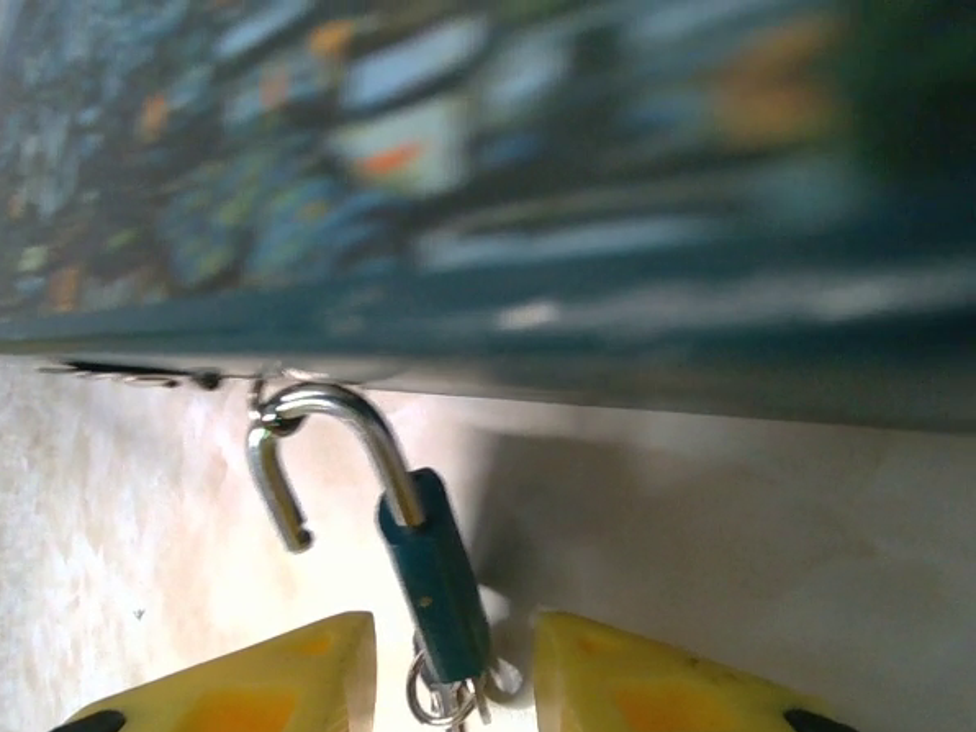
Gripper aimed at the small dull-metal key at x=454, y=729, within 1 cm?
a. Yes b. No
b. No
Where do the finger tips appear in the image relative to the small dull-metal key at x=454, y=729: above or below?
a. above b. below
a. above
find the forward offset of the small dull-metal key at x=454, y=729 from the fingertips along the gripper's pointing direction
0.9 cm
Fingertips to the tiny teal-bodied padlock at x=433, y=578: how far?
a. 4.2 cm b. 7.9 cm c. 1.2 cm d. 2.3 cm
c. 1.2 cm
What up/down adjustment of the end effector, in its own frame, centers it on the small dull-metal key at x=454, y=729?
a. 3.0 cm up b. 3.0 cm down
b. 3.0 cm down
